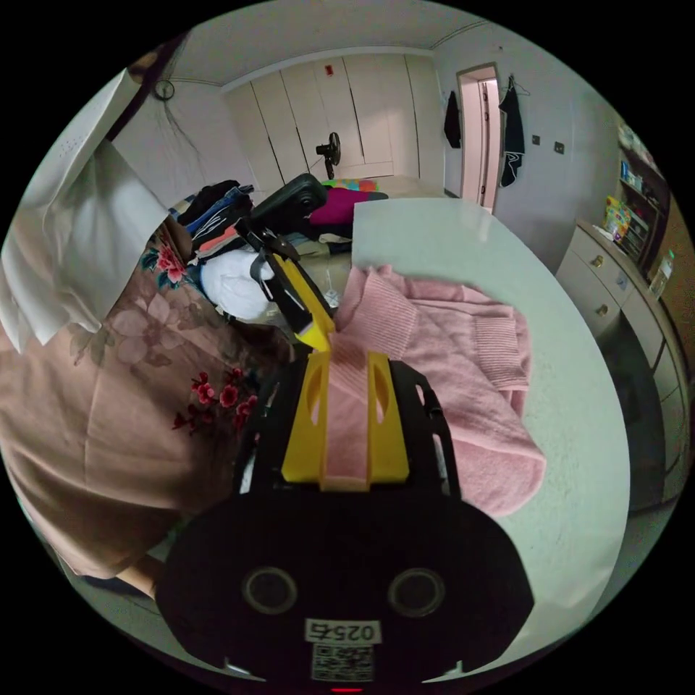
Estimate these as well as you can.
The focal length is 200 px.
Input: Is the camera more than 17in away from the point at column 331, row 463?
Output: no
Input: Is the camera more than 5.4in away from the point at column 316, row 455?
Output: no
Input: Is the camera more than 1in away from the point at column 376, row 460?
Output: yes
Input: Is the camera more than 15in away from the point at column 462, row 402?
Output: no
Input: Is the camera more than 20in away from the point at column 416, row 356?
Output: no
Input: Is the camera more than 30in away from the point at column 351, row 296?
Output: no
